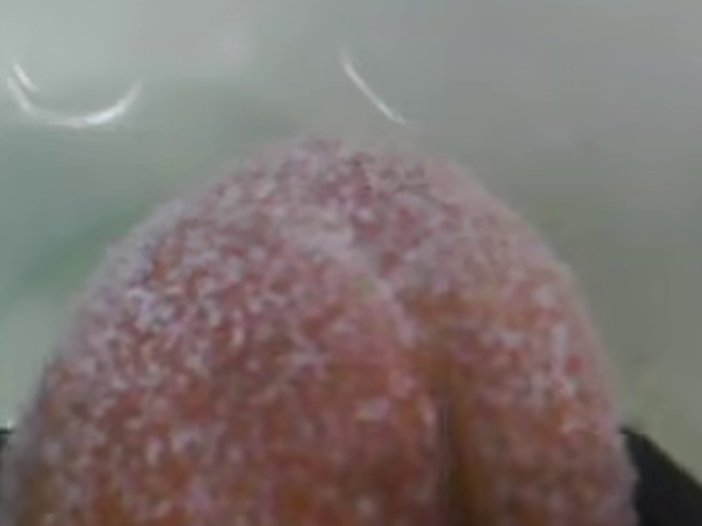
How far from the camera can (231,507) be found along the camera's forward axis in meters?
0.085

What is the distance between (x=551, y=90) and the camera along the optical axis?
156 millimetres

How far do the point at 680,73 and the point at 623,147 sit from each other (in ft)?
0.043

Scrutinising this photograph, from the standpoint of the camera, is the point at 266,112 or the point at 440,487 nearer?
the point at 440,487

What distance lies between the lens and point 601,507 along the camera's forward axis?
9.7 centimetres

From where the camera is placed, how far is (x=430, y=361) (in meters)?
0.093

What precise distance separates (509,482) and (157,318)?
0.096ft

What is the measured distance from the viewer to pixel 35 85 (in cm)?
15.2

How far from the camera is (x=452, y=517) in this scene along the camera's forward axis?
0.091 m

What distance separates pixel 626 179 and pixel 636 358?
0.023m

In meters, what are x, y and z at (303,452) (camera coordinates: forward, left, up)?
(0.087, 0.003, -0.013)

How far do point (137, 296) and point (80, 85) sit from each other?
0.210ft

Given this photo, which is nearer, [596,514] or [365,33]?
[596,514]

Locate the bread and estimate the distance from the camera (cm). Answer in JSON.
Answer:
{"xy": [311, 509], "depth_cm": 8.5}

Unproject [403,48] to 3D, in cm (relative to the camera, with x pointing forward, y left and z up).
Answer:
(15.6, -0.7, 2.8)

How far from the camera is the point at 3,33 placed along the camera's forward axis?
0.145m

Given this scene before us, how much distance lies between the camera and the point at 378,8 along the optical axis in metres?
0.153
